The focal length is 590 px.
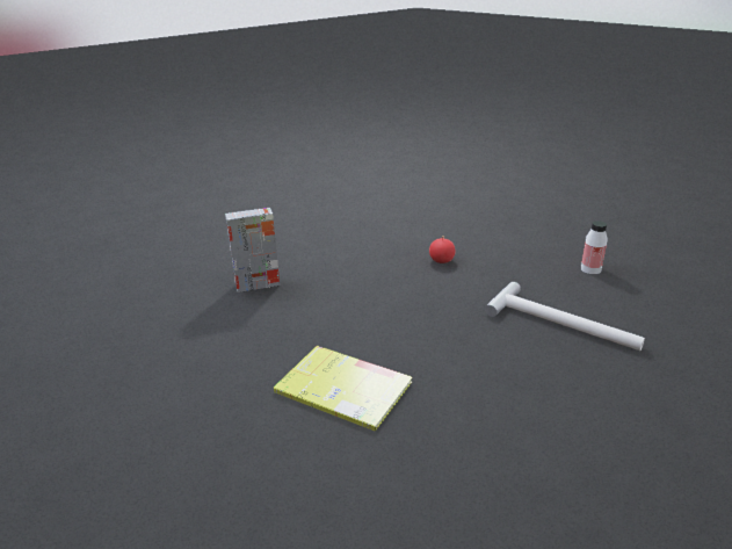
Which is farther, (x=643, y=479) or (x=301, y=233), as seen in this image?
(x=301, y=233)

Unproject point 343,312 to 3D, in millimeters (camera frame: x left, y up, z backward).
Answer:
(45, -78, -1209)

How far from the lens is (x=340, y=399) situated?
963 millimetres

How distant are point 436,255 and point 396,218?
0.947ft

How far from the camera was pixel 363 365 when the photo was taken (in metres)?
1.042

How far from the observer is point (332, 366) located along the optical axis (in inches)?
40.96

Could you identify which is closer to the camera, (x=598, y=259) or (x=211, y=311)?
(x=211, y=311)

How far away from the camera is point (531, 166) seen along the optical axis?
77.22 inches

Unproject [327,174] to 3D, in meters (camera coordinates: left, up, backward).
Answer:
(0.125, 0.324, -1.930)

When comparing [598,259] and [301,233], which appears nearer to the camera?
[598,259]

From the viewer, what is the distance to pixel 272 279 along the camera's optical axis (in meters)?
1.296

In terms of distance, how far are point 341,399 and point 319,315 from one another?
274mm

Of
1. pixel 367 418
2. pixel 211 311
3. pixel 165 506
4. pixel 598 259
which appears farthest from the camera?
pixel 598 259

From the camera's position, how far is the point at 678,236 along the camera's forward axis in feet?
4.880

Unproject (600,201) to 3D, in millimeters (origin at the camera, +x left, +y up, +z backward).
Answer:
(-667, 208, -1692)

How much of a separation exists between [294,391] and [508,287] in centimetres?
51.3

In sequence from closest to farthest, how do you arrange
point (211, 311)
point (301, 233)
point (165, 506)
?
point (165, 506) < point (211, 311) < point (301, 233)

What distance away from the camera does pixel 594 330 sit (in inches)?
43.63

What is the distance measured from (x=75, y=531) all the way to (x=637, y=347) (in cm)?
93.6

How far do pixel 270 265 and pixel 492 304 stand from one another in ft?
1.553

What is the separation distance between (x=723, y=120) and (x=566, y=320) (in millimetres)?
1802

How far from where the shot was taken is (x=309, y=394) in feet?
3.206

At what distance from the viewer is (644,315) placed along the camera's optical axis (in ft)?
3.875
